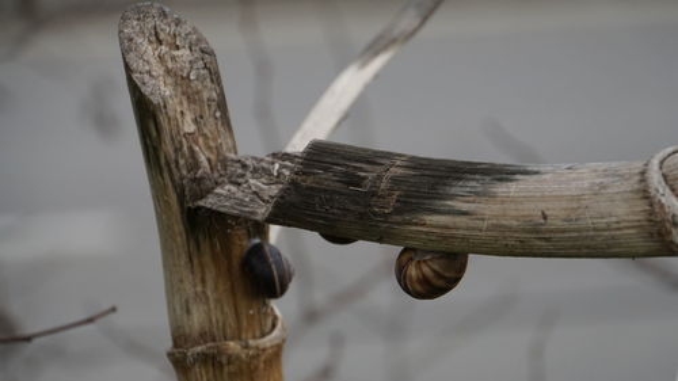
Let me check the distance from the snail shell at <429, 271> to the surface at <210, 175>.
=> About 78 mm
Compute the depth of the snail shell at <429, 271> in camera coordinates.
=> About 382 mm
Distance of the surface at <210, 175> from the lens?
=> About 419 mm
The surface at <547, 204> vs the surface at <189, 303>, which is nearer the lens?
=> The surface at <547, 204>
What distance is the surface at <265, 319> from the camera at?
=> About 441 mm
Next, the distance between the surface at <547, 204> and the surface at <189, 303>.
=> About 126 mm
